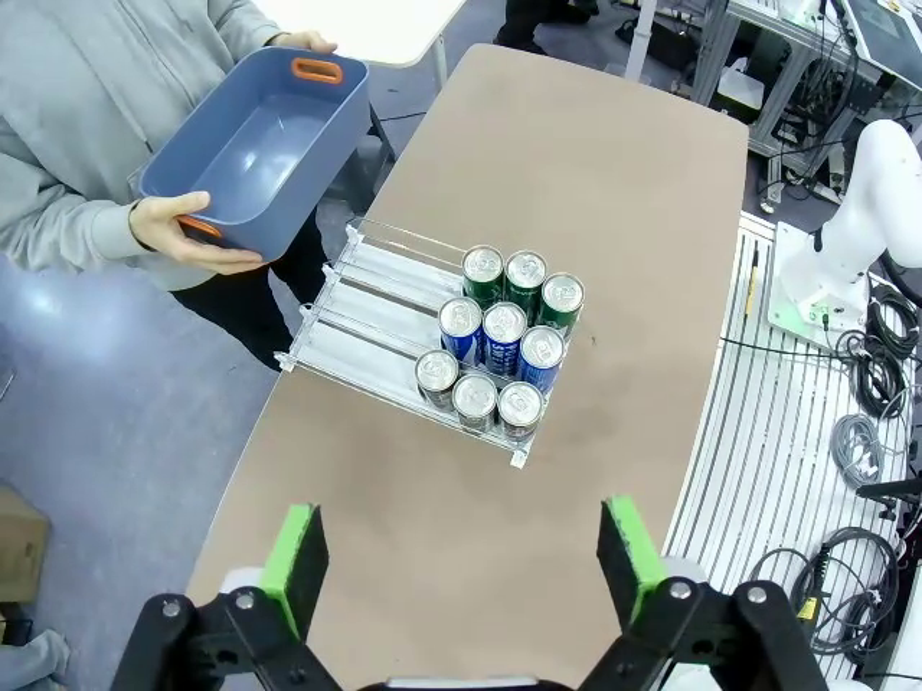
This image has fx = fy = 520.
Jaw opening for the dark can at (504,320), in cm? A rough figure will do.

4cm, roughly.

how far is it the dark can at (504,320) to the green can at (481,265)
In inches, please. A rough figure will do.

Roughly 3in in a straight line.

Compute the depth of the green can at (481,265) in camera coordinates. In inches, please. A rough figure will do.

Around 25in.

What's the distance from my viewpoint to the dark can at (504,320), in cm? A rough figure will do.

Approximately 60cm.

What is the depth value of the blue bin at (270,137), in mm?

645mm, roughly.

